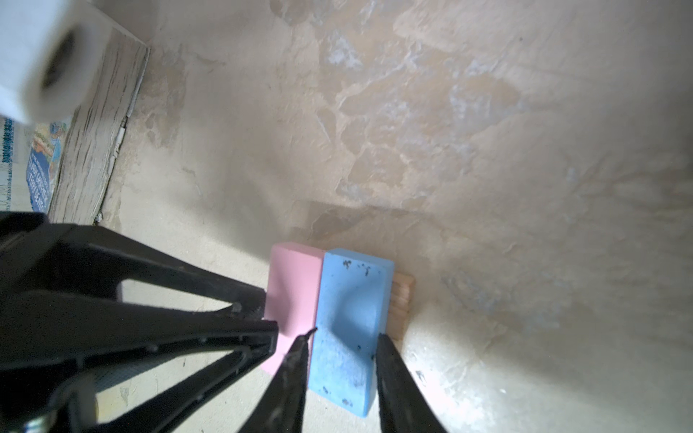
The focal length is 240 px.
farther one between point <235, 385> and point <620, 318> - point <235, 385>
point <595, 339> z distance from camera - 4 inches
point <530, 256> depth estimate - 4 inches
